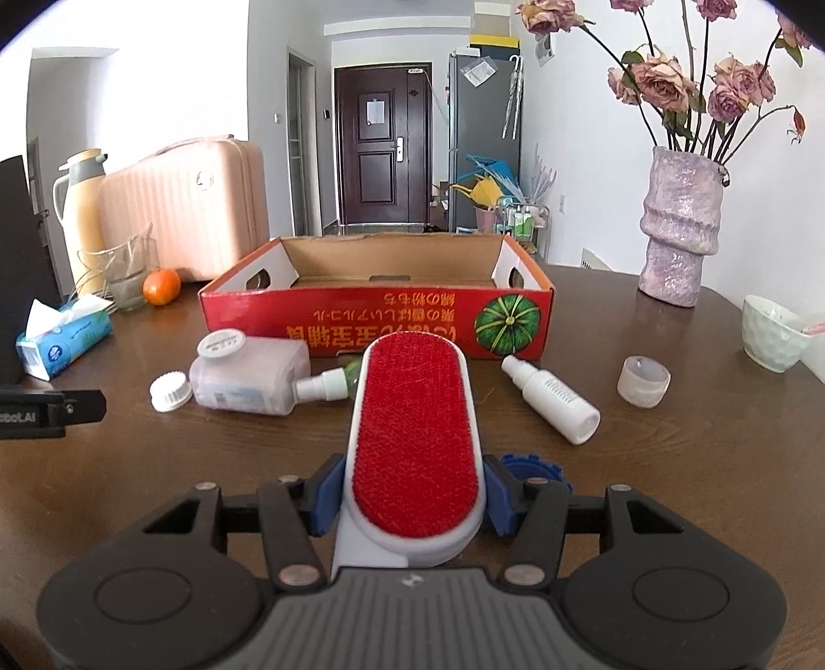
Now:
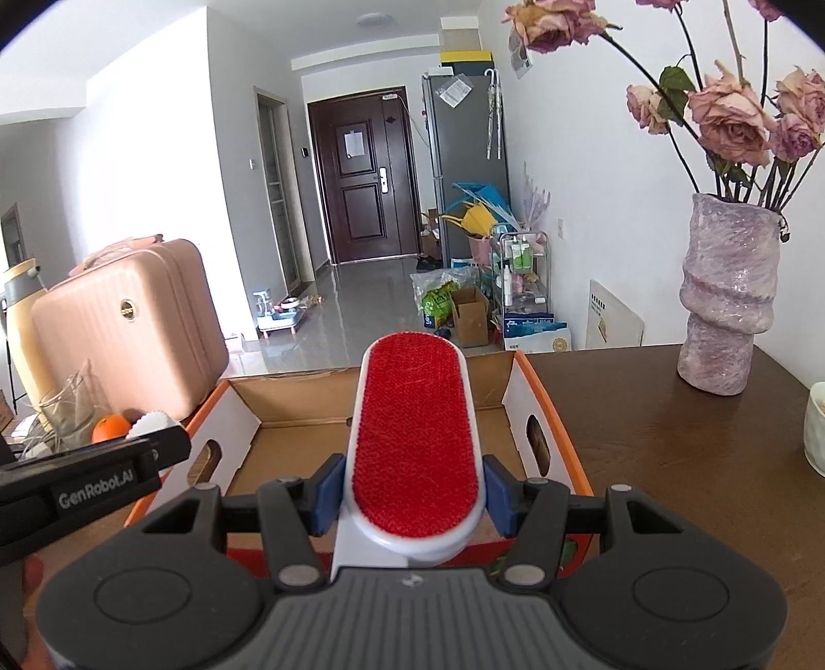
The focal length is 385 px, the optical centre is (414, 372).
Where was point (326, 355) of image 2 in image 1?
hidden
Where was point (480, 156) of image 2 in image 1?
[496, 134]
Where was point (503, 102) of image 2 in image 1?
[524, 87]
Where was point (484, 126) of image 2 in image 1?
[503, 107]
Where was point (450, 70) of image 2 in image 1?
[477, 51]
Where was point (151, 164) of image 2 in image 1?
[180, 107]
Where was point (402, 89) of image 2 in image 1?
[429, 65]
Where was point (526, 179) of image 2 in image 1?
[536, 159]
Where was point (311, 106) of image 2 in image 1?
[337, 71]
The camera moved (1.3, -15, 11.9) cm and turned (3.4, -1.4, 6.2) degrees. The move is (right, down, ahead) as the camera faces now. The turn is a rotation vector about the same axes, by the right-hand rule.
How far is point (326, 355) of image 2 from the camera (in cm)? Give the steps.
Match in image 1: hidden, so can't triangulate
Estimated depth ≈ 246.5 cm
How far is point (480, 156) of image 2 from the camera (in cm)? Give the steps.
Match in image 1: (496, 134)
Lens distortion: too large to triangulate
Estimated depth ≈ 249.5 cm
